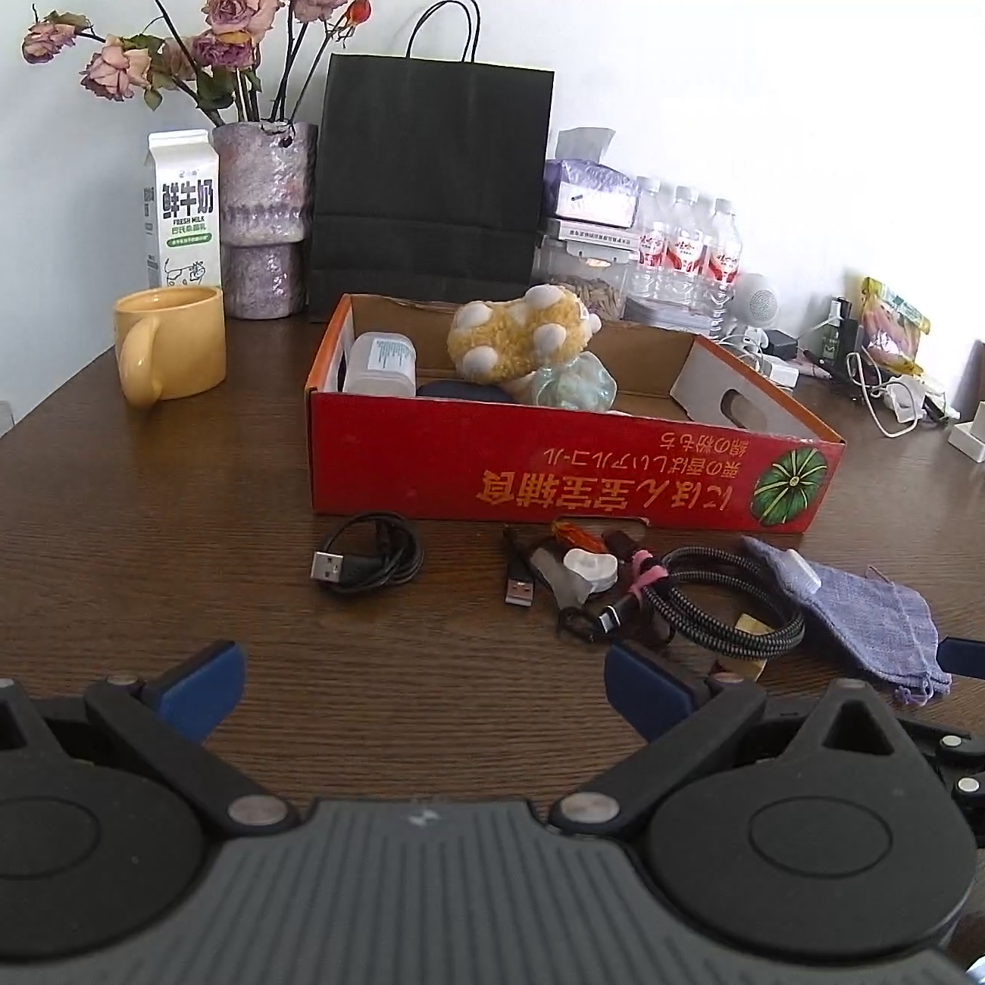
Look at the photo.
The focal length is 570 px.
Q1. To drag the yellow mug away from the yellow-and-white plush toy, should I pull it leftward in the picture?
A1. Yes.

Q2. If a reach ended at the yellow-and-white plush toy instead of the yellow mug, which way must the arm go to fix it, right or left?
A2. Left.

